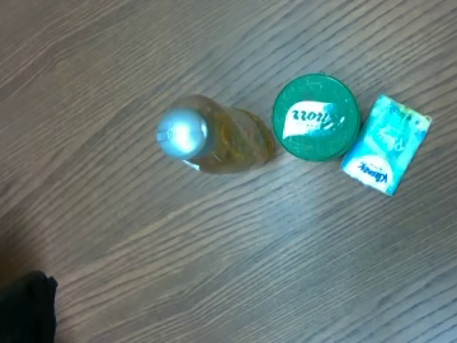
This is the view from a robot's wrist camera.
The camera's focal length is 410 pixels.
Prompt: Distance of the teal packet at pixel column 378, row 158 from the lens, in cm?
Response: About 34.7 cm

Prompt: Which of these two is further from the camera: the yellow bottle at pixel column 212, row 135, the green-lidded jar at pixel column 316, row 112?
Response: The green-lidded jar

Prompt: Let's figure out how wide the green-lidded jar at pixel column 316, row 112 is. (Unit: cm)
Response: About 6.3 cm

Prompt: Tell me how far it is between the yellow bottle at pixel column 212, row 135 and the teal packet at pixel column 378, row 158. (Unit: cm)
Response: About 16.5 cm

